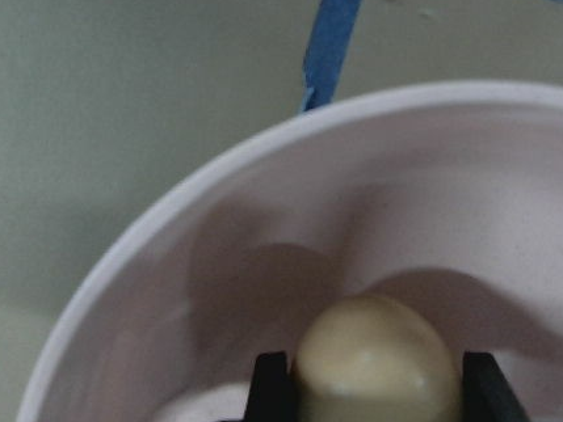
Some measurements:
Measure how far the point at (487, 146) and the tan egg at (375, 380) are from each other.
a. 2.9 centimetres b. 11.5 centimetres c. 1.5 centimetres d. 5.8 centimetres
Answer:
d
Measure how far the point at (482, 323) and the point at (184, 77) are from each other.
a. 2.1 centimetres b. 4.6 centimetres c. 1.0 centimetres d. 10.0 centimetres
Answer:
d
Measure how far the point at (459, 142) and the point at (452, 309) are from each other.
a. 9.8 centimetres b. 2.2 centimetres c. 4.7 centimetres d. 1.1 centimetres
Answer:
c
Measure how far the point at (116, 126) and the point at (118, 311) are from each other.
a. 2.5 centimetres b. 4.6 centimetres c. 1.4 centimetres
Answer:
b
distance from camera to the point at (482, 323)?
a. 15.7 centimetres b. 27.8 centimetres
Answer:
a
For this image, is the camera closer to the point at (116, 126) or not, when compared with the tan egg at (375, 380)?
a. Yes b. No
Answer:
b
